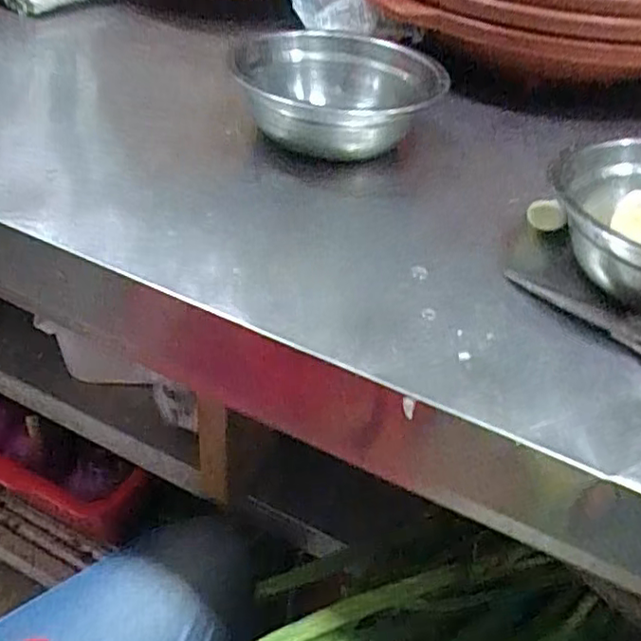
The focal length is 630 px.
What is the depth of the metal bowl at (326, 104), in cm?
50.4
